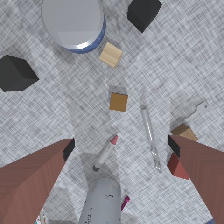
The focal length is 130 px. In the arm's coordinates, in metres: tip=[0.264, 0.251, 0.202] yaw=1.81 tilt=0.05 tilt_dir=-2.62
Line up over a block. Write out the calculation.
Block: at (118, 101)
Where the gripper would land: (121, 110)
Offset right in the picture ~ -0.004 m
Offset up in the picture ~ 0.018 m
Picture right, in the arm's axes = (cos(yaw), sin(yaw)) = (cos(1.81), sin(1.81)) = (-0.237, 0.972)
Picture up, in the arm's axes = (-sin(yaw), cos(yaw)) = (-0.972, -0.237)
Move = offset right * picture right + offset up * picture up = -0.004 * (-0.237, 0.972) + 0.018 * (-0.972, -0.237) = (-0.017, -0.008) m
Goal = tip + move = (0.264, 0.251) + (-0.017, -0.008) = (0.247, 0.243) m
Length of the move = sqrt((-0.017)**2 + (-0.008)**2) = 0.019 m
Lined up to begin with (within 0.02 m)? 0.019 < 0.02, so yes
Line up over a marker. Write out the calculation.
Marker: at (105, 153)
Where the gripper would land: (121, 110)
Offset right in the picture ~ -0.032 m
Offset up in the picture ~ -0.077 m
Picture right, in the arm's axes = (cos(yaw), sin(yaw)) = (cos(1.81), sin(1.81)) = (-0.237, 0.972)
Picture up, in the arm's axes = (-sin(yaw), cos(yaw)) = (-0.972, -0.237)
Move = offset right * picture right + offset up * picture up = -0.032 * (-0.237, 0.972) + (-0.077) * (-0.972, -0.237) = (0.082, -0.013) m
Goal = tip + move = (0.264, 0.251) + (0.082, -0.013) = (0.346, 0.238) m
Length of the move = sqrt(0.082**2 + (-0.013)**2) = 0.083 m
Lined up to begin with (within 0.02 m)? 0.083 >= 0.02, so no
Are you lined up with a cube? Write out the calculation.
Cube: at (184, 132)
Where the gripper would land: (121, 110)
Offset right in the picture ~ 0.103 m
Offset up in the picture ~ -0.034 m
Picture right, in the arm's axes = (cos(yaw), sin(yaw)) = (cos(1.81), sin(1.81)) = (-0.237, 0.972)
Picture up, in the arm's axes = (-sin(yaw), cos(yaw)) = (-0.972, -0.237)
Move = offset right * picture right + offset up * picture up = 0.103 * (-0.237, 0.972) + (-0.034) * (-0.972, -0.237) = (0.009, 0.108) m
Goal = tip + move = (0.264, 0.251) + (0.009, 0.108) = (0.273, 0.359) m
Length of the move = sqrt(0.009**2 + 0.108**2) = 0.108 m
Lined up (within 0.02 m)? 0.108 >= 0.02, so no
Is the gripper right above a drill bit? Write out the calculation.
Drill bit: at (151, 138)
Where the gripper would land: (121, 110)
Offset right in the picture ~ 0.052 m
Offset up in the picture ~ -0.049 m
Picture right, in the arm's axes = (cos(yaw), sin(yaw)) = (cos(1.81), sin(1.81)) = (-0.237, 0.972)
Picture up, in the arm's axes = (-sin(yaw), cos(yaw)) = (-0.972, -0.237)
Move = offset right * picture right + offset up * picture up = 0.052 * (-0.237, 0.972) + (-0.049) * (-0.972, -0.237) = (0.035, 0.062) m
Goal = tip + move = (0.264, 0.251) + (0.035, 0.062) = (0.299, 0.313) m
Length of the move = sqrt(0.035**2 + 0.062**2) = 0.071 m
Lined up (within 0.02 m)? 0.071 >= 0.02, so no
